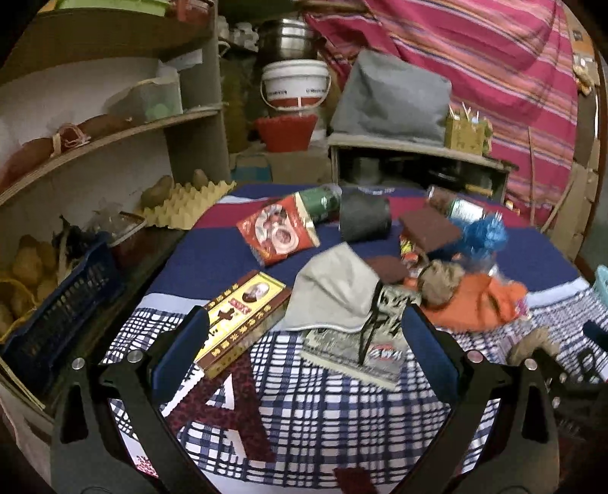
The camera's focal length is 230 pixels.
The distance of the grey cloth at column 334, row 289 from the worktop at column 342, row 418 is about 114 mm.
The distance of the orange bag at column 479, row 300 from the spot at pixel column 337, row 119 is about 946 mm.
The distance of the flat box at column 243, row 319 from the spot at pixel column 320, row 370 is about 83 mm.
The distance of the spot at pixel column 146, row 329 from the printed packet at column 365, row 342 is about 224 mm.
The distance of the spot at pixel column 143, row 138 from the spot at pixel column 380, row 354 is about 884 mm.
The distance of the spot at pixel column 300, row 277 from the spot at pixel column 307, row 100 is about 874 mm.
